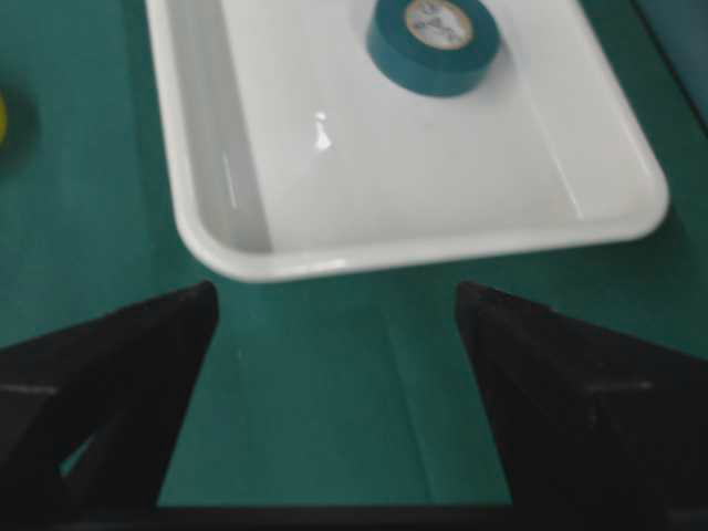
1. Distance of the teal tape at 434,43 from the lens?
Looks like 0.401 m.
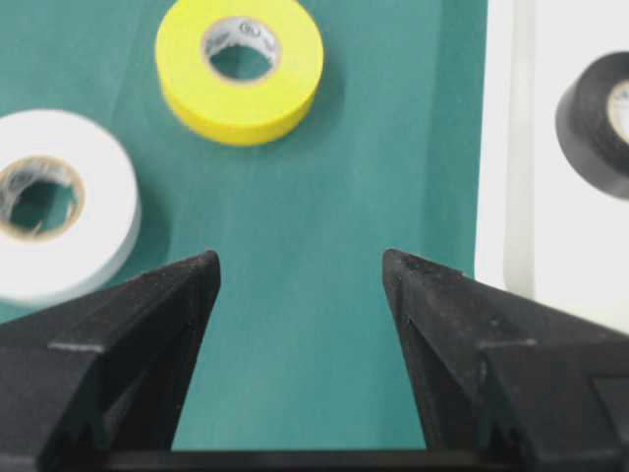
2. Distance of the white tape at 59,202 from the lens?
Looks like 0.273 m.
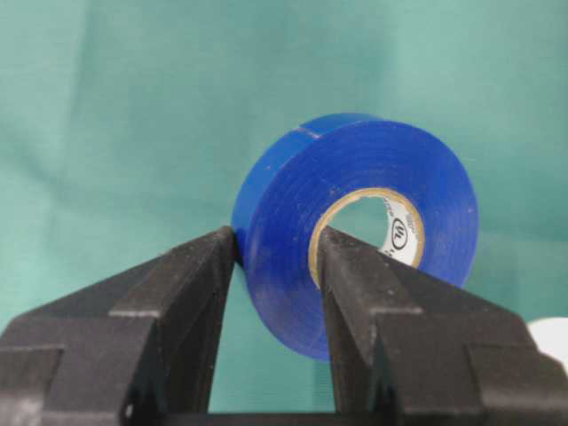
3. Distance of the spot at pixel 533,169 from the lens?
Looks like 0.262 m.
